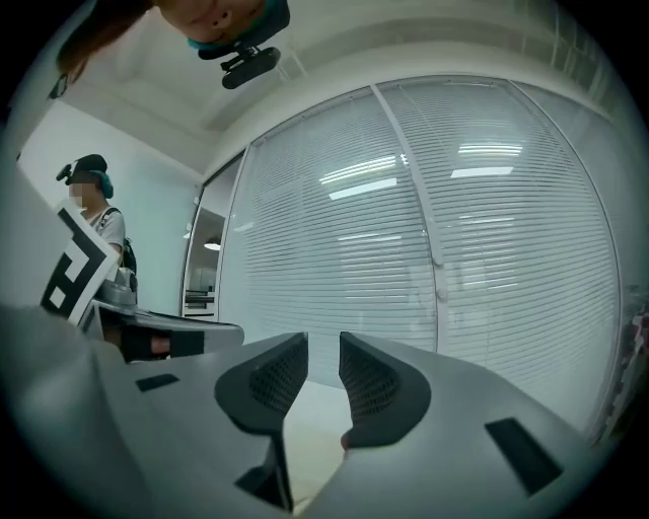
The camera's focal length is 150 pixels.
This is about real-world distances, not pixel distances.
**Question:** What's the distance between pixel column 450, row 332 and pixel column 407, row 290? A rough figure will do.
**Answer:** My estimate is 184 mm.

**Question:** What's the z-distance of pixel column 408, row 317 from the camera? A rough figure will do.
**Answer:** 409 mm or so.

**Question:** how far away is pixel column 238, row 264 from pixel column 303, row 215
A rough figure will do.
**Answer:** Around 476 mm.

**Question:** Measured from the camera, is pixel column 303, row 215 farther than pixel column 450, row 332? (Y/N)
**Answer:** Y

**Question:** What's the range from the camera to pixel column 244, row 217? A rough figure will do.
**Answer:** 873 mm from the camera.

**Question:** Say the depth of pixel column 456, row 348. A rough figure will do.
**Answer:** Looks like 323 mm.

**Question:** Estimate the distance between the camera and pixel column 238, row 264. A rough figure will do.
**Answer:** I'd say 803 mm.

